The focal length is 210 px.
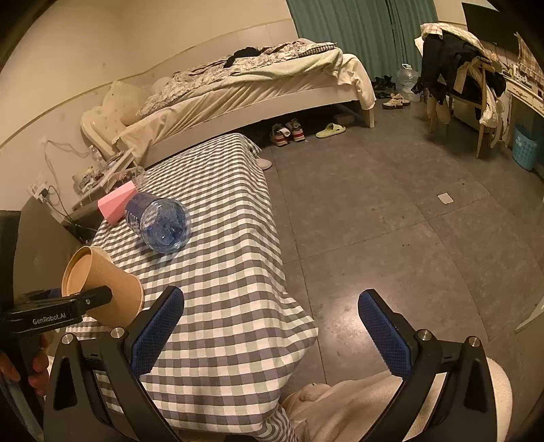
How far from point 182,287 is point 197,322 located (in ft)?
0.17

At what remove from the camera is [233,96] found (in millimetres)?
1164

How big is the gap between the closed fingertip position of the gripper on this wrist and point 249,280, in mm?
80

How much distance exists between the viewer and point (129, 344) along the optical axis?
56mm

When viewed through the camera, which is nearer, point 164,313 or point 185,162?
point 164,313

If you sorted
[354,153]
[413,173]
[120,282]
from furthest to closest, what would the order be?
[354,153]
[413,173]
[120,282]

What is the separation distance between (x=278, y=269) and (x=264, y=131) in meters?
1.52

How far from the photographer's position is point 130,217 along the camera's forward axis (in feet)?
0.83

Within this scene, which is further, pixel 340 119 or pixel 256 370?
pixel 340 119

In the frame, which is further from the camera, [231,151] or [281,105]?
[281,105]

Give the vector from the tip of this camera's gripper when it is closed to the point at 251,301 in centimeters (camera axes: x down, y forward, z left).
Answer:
(3.2, 5.9, 2.1)

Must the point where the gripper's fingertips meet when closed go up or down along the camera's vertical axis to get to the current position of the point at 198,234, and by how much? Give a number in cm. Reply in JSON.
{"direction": "up", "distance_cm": 2.8}

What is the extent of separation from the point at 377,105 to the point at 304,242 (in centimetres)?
187.7

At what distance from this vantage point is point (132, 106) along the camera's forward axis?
4.926 ft

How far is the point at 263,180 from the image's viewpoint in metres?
0.41

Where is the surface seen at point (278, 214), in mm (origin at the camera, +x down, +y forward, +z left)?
(-67, 1006, -30)

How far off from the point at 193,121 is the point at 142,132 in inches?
16.60

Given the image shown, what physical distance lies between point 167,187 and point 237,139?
0.643 ft

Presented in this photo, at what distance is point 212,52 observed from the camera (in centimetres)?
187.2

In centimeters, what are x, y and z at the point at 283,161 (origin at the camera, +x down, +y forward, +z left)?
(-43.0, 131.4, -7.4)

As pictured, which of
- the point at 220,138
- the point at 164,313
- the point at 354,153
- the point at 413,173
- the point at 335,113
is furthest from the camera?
the point at 335,113

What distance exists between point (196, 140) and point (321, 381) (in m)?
1.52

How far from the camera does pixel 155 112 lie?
121.0 cm

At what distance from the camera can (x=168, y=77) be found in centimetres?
152.1

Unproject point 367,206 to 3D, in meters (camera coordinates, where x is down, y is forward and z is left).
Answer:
(-0.099, 0.894, -0.435)

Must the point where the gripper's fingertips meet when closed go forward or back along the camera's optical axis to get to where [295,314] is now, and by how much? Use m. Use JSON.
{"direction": "forward", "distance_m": 0.082}

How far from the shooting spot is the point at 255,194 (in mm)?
330
